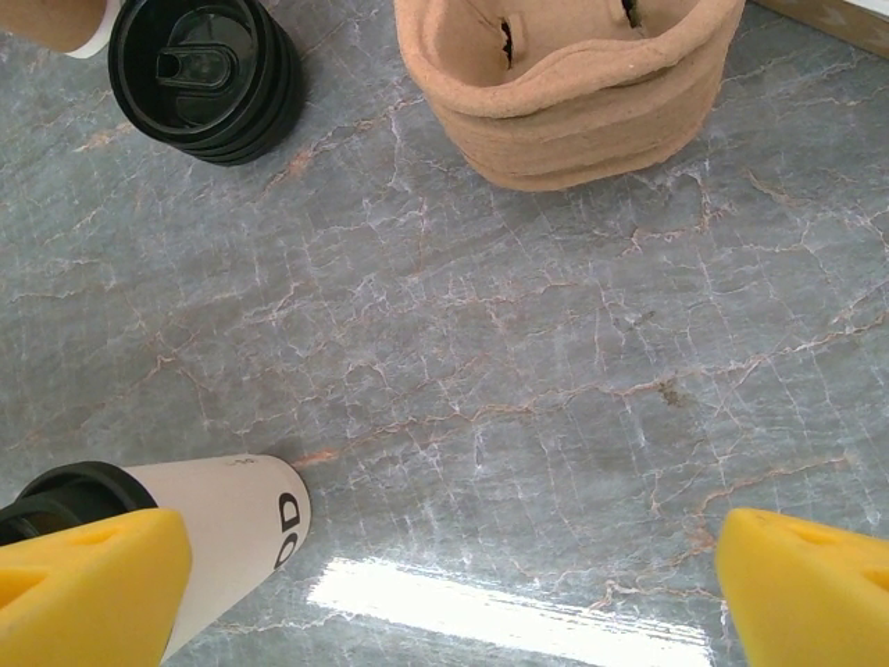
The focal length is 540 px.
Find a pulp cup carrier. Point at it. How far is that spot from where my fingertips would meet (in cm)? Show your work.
Where the fingertips would meet: pixel (452, 533), depth ≈ 9.3 cm
Pulp cup carrier: pixel (570, 85), depth ≈ 15.6 cm
Forward = object depth - fingertip depth = 15.6 - 9.3 = 6.3 cm
Right of the fingertips ≈ 3.4 cm
Down from the fingertips ≈ -10.5 cm
Straight-line distance = sqrt(forward^2 + right^2 + down^2) = sqrt(6.3^2 + 3.4^2 + (-10.5)^2) = 12.7 cm
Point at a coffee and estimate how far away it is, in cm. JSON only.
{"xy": [221, 534], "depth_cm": 22.7}
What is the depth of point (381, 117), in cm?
30.0
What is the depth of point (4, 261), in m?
0.392
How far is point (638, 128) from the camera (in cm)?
17.7
